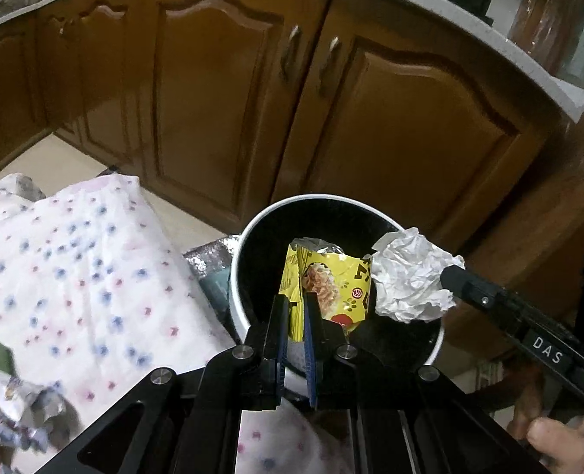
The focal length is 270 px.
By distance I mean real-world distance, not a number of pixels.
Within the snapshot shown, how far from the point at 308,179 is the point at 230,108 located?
23.1 cm

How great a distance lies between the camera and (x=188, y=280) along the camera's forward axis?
213 mm

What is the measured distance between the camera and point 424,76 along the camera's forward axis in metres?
0.338

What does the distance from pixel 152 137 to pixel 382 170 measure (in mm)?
628

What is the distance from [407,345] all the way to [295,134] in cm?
43.5

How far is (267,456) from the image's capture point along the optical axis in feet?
0.440

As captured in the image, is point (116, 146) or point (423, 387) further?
point (116, 146)

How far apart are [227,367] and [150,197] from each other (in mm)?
928

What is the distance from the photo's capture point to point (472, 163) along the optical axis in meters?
0.396

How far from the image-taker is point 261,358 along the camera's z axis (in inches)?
3.03

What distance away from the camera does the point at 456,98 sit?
0.336 metres

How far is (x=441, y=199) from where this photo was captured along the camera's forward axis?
47.3cm

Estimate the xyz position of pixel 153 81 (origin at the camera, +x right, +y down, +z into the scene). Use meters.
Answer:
(-0.350, -0.393, 0.527)

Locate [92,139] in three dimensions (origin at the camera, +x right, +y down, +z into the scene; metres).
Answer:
(-0.799, -0.389, 0.793)

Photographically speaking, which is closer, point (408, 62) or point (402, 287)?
point (402, 287)

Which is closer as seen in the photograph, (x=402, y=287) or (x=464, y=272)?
(x=464, y=272)

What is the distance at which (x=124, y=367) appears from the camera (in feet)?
0.481

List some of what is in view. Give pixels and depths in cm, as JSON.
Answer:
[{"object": "bin", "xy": [236, 290], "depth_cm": 18.3}, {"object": "yellow snack wrapper", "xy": [327, 282], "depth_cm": 13.1}, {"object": "spotted cloth", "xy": [67, 252], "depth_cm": 18.3}, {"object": "cabinet doors", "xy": [218, 93], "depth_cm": 49.8}]
